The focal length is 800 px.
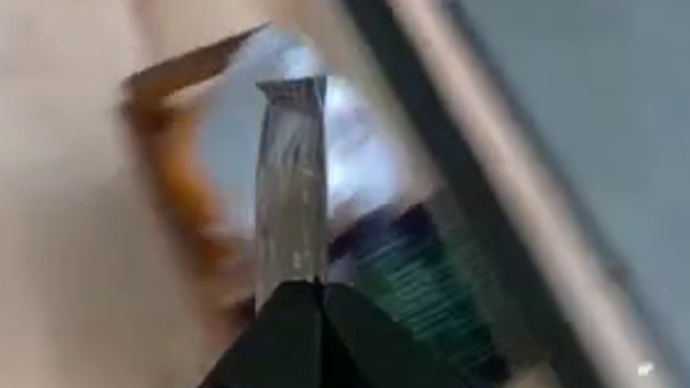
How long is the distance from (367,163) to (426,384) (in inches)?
7.98

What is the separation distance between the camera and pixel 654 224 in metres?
1.286

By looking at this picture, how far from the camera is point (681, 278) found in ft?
4.100

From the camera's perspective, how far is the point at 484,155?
13.55 inches

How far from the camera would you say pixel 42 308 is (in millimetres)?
306

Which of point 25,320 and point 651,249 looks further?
point 651,249

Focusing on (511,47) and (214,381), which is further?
(511,47)

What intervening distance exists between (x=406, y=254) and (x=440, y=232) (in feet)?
0.044

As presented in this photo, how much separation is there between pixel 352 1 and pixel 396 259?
0.162m

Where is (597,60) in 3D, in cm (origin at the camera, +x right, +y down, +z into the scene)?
(42.7, -23.1, 142.2)

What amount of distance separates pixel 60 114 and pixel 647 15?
134.0 cm

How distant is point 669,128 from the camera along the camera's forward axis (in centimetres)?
136.9

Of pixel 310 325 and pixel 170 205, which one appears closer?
pixel 310 325

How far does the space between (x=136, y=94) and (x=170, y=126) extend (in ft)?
0.057

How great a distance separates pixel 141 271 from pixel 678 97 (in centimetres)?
127.3

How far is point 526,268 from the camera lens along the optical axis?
0.322 meters

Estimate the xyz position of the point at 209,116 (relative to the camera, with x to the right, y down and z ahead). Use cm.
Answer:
(-4.9, -2.8, 27.8)

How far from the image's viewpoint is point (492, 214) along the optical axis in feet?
1.091

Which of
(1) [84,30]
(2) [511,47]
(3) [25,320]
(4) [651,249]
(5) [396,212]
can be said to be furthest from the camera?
(2) [511,47]

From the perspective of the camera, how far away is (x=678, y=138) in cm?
136.3

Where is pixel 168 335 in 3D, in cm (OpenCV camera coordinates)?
(-7.0, 5.5, 30.6)

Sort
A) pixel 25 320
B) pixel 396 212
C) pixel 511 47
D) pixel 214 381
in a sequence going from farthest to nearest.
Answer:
pixel 511 47
pixel 25 320
pixel 396 212
pixel 214 381

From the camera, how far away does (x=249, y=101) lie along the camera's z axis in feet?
0.890
